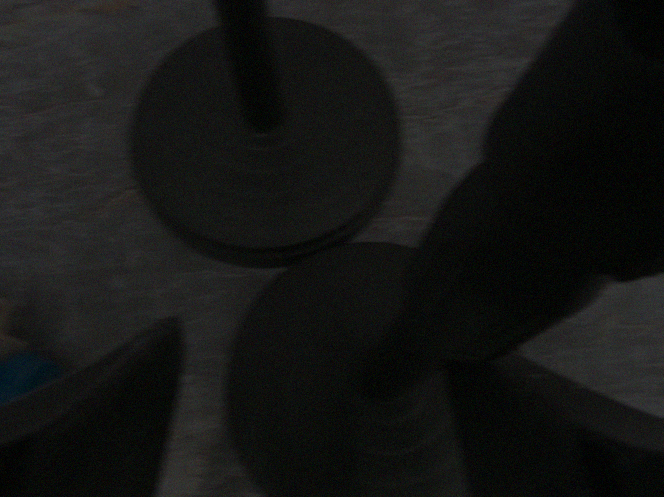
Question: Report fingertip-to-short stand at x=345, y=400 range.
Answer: 4.7 cm.

